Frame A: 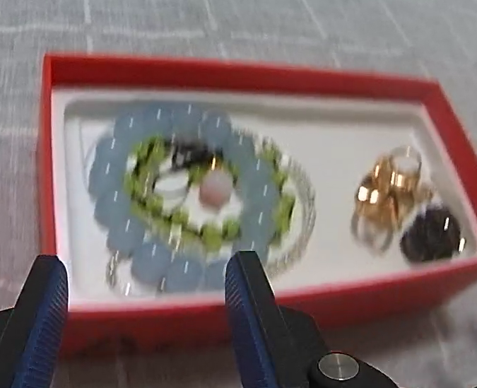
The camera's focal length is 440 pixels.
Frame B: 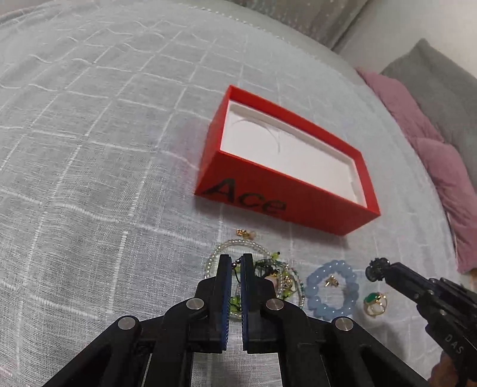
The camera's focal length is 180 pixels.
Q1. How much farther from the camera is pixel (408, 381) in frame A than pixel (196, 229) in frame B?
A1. 1.9 in.

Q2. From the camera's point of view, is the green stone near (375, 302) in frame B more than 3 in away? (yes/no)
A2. Yes.

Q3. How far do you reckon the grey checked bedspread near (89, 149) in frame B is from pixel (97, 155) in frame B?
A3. Approx. 0.5 in.

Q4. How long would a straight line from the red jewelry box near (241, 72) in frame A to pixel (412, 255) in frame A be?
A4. Approx. 4.0 in.

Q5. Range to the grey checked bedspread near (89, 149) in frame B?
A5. Approx. 6.0 in.

